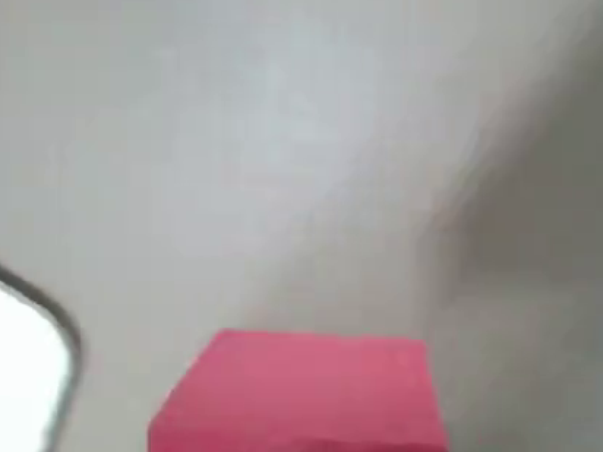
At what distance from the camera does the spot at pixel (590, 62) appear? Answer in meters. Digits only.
0.220
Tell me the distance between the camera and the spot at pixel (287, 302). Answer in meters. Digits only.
0.300
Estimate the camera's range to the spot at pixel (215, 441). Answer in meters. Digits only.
0.108
